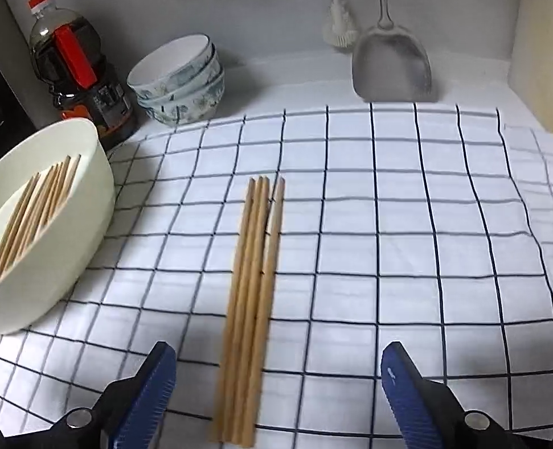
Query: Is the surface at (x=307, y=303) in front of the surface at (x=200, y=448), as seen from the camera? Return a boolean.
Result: false
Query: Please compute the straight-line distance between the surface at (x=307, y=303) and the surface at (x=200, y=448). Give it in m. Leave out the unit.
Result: 0.127
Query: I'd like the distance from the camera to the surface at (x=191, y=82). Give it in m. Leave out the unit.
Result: 0.373
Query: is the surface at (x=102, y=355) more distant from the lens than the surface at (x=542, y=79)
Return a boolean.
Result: false
